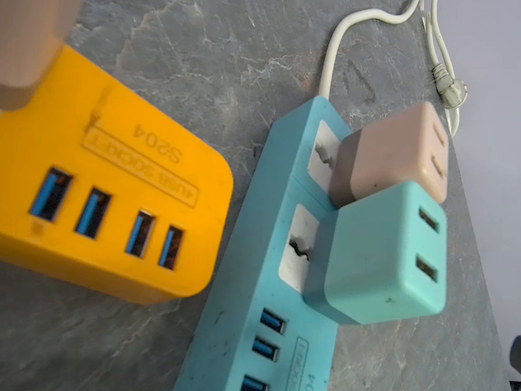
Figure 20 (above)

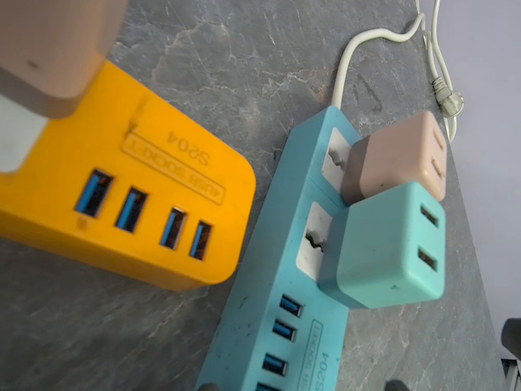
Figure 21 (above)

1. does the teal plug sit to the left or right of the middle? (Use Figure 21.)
right
